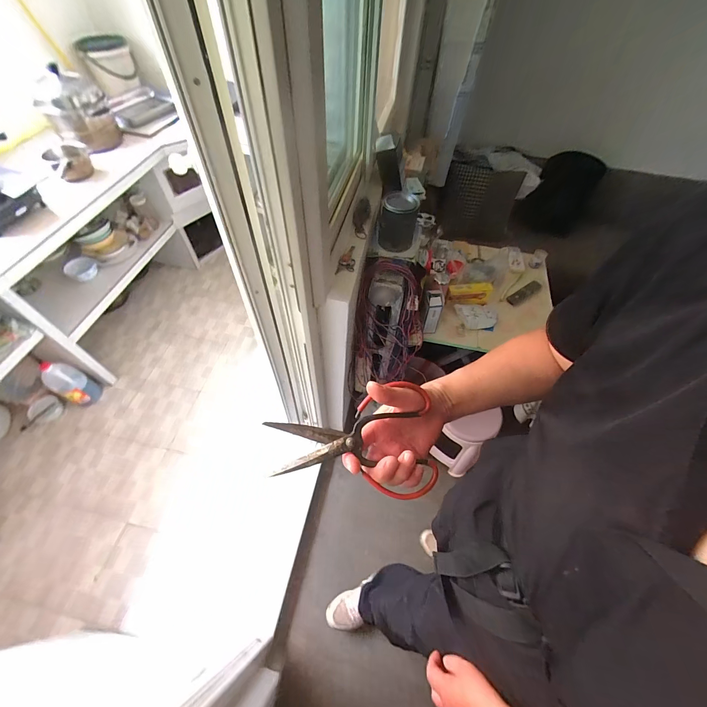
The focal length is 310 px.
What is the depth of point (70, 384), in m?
1.36
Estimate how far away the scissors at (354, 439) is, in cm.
36.1
